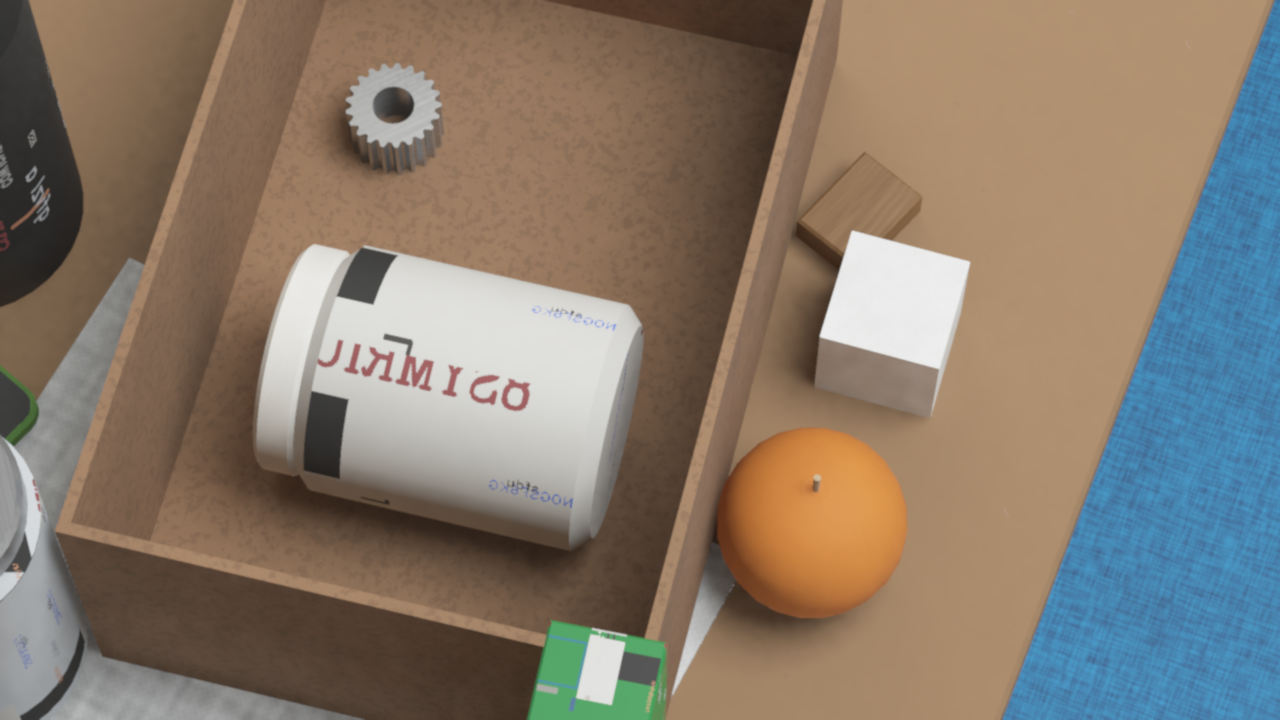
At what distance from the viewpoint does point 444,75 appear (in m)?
1.428

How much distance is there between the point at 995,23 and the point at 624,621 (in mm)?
285

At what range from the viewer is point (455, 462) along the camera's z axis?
128.5cm

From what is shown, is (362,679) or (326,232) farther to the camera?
(326,232)

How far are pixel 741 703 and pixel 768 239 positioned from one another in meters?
0.167

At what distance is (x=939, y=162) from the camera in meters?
1.418

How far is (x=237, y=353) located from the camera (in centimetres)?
138.0

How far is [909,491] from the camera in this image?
4.470 ft

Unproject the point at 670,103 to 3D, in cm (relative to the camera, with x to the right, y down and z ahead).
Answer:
(1.2, -9.7, 142.3)

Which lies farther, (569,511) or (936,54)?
(936,54)

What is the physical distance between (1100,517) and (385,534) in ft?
2.588

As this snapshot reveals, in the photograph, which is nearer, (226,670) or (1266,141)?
(226,670)

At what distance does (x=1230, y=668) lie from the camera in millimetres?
2023

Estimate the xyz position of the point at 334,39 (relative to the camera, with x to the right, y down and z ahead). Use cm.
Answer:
(-11.7, -12.3, 143.4)

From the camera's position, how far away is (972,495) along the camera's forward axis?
4.468 feet

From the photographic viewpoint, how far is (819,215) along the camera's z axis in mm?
1392

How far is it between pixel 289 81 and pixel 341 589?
0.265 meters

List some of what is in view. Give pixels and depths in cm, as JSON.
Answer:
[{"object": "block", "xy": [891, 324], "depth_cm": 134.1}, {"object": "gear", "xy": [389, 101], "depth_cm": 141.0}]
